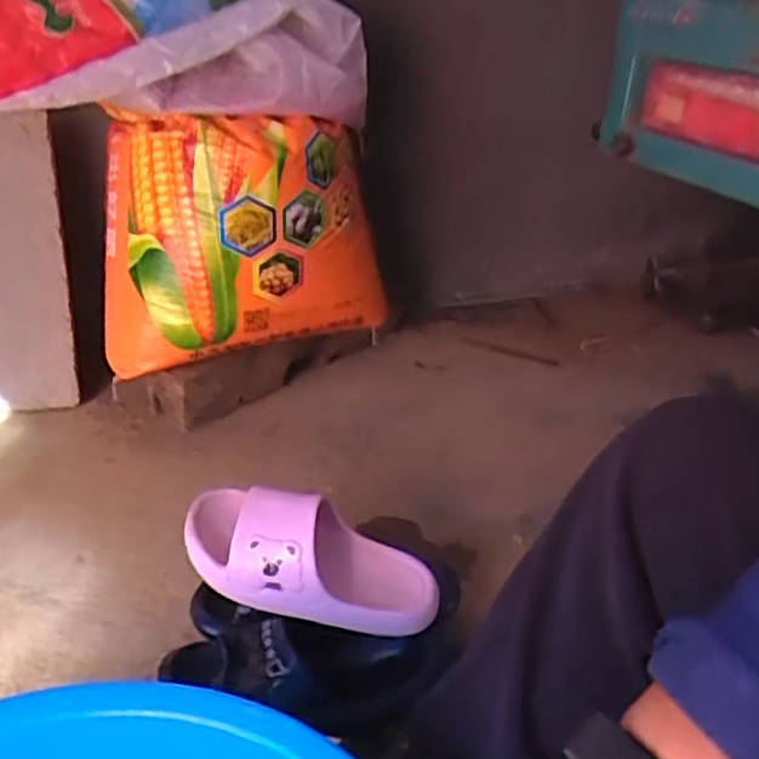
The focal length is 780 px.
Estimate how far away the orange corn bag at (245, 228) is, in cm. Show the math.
Edge pixels: (105, 250), (375, 250)
Real size across the view ≈ 37.6 cm
Apparent size = 375 − 105 = 270 px
Distance = focal length × real size / apparent size = 780 × 37.6 / 270 = 108.6 cm
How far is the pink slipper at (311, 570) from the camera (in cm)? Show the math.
Edge pixels: (183, 532), (438, 587)
Real size across the view ≈ 24.7 cm
Apparent size = √((438 − 183)² + (587 − 532)²) = 261 px
Distance = focal length × real size / apparent size = 780 × 24.7 / 261 = 73.8 cm
